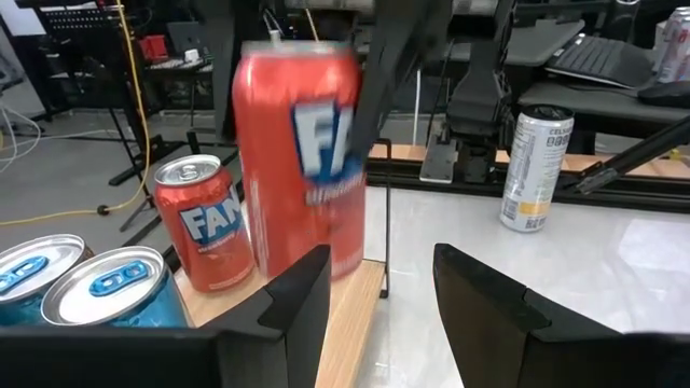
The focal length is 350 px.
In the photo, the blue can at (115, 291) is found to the left of the gripper.
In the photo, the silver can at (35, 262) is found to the left of the gripper.
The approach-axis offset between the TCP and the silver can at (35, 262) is 5.9 cm.
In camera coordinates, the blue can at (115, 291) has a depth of 15.8 cm.
